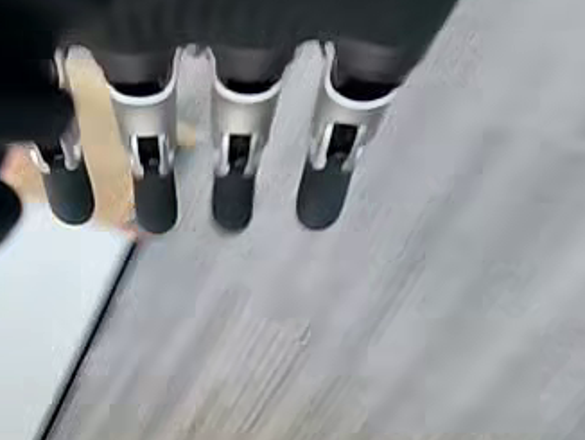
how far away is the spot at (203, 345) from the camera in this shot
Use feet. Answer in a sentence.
By my estimate, the spot at (203, 345) is 3 feet from the camera.

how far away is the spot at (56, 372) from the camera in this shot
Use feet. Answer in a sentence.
By my estimate, the spot at (56, 372) is 4 feet from the camera.

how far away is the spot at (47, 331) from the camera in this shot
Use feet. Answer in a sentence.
By my estimate, the spot at (47, 331) is 4 feet from the camera.

